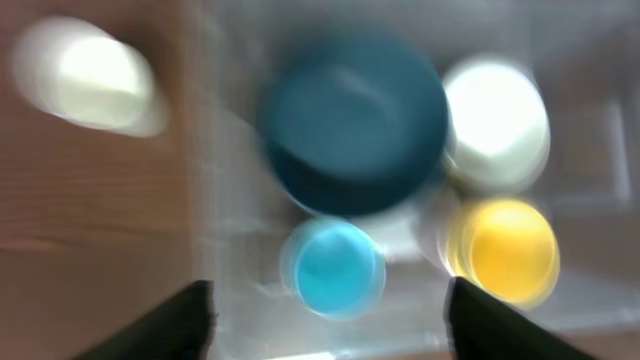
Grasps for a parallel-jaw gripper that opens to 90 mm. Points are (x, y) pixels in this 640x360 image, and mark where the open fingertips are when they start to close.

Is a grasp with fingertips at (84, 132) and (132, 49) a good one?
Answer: Yes

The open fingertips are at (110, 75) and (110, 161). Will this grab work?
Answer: No

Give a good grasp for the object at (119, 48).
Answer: [[79, 131], [139, 51]]

